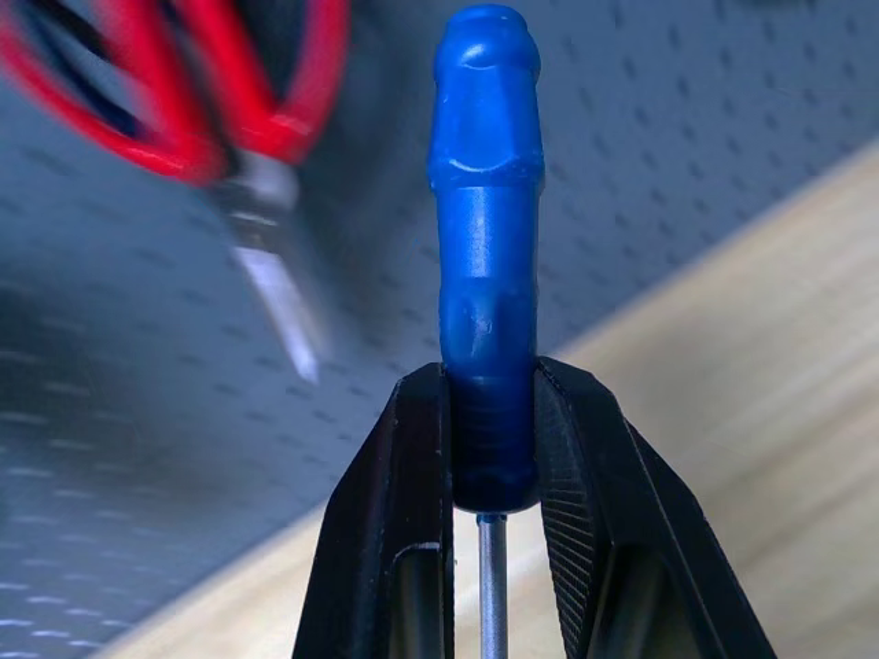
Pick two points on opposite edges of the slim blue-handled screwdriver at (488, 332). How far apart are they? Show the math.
Real span ≈ 1.7 cm
Edge pixels: (440, 332), (534, 332)
Span in pixels = 534 - 440 = 94 px
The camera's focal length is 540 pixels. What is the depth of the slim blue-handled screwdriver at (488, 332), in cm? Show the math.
Depth = focal length × real span / span in pixels = 540 × 1.7 / 94 = 9.8 cm
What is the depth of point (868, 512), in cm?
21.3
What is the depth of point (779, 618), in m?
0.205
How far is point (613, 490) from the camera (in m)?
0.064
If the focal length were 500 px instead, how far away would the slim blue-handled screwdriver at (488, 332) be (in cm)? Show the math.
Depth = focal length × real span / span in pixels = 500 × 1.7 / 94 = 9.0 cm
